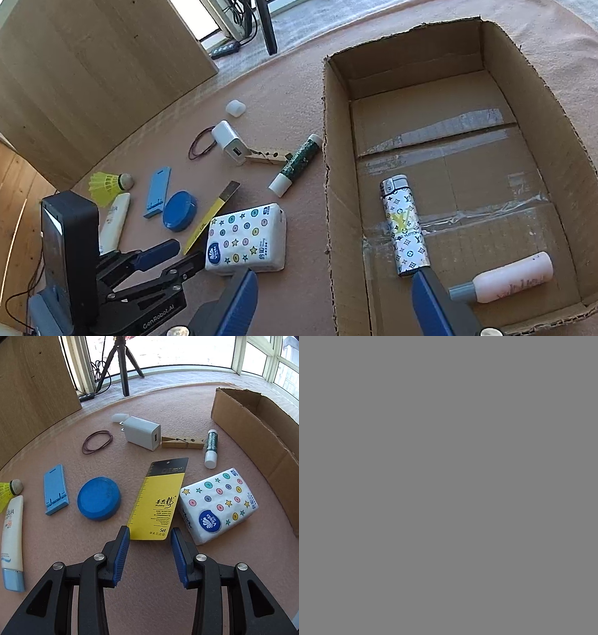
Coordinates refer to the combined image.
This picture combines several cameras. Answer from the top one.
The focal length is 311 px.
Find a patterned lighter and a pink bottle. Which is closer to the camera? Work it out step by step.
Patterned lighter: pixel (402, 227), depth ≈ 21.9 cm
Pink bottle: pixel (513, 277), depth ≈ 16.5 cm
Depths: 16.5 < 21.9
Closer to the camera: pink bottle
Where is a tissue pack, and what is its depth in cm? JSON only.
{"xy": [247, 237], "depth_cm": 25.5}
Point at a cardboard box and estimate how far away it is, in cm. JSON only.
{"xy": [340, 171], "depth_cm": 23.4}
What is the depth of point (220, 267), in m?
0.258
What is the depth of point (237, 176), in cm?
33.7
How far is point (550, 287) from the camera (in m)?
0.168
